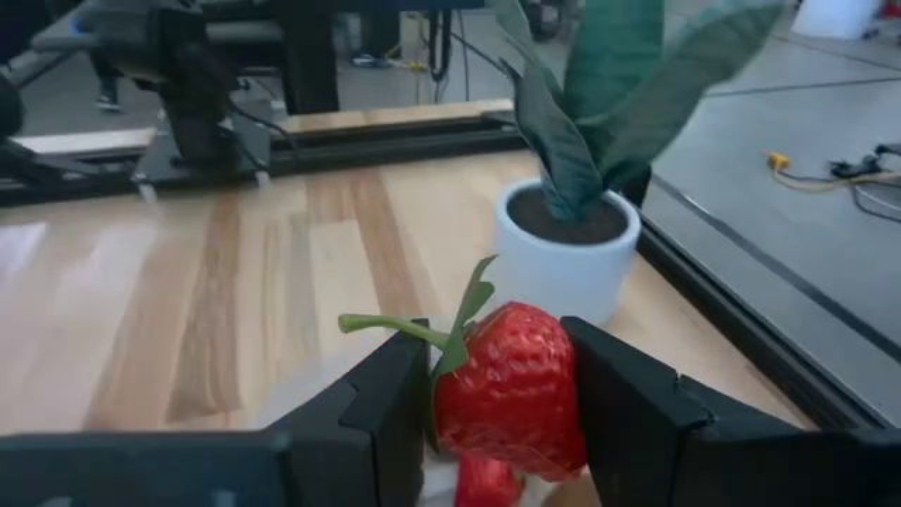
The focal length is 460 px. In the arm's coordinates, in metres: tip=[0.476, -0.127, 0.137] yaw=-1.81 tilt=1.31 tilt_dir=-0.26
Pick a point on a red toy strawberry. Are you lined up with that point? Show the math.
Red toy strawberry: at (504, 409)
Where the gripper would land if it went straight down: (497, 335)
Error right in the picture ≈ -0.001 m
Error up in the picture ≈ -0.025 m
Picture right, in the arm's axes = (cos(yaw), sin(yaw)) = (cos(-1.81), sin(-1.81)) = (-0.237, -0.972)
Picture up, in the arm's axes = (-sin(yaw), cos(yaw)) = (0.972, -0.237)
Move = error right × picture right + error up × picture up = -0.001 × (-0.237, -0.972) + (-0.025) × (0.972, -0.237) = (-0.024, 0.007) m
Target = tip + move = (0.476, -0.127) + (-0.024, 0.007) = (0.452, -0.120) m
Distance to move = √((-0.024)² + 0.007²) = 0.025 m
Lined up (within 0.02 m)? 0.025 ≥ 0.02, so no
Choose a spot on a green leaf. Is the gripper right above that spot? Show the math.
Green leaf: at (718, 42)
Where the gripper would land if it went straight down: (497, 335)
Error right in the picture ≈ 0.080 m
Error up in the picture ≈ 0.098 m
Picture right, in the arm's axes = (cos(yaw), sin(yaw)) = (cos(-1.81), sin(-1.81)) = (-0.237, -0.972)
Picture up, in the arm's axes = (-sin(yaw), cos(yaw)) = (0.972, -0.237)
Move = error right × picture right + error up × picture up = 0.080 × (-0.237, -0.972) + 0.098 × (0.972, -0.237) = (0.076, -0.101) m
Target = tip + move = (0.476, -0.127) + (0.076, -0.101) = (0.552, -0.228) m
Distance to move = √(0.076² + (-0.101)²) = 0.126 m
Lined up (within 0.02 m)? 0.126 ≥ 0.02, so no
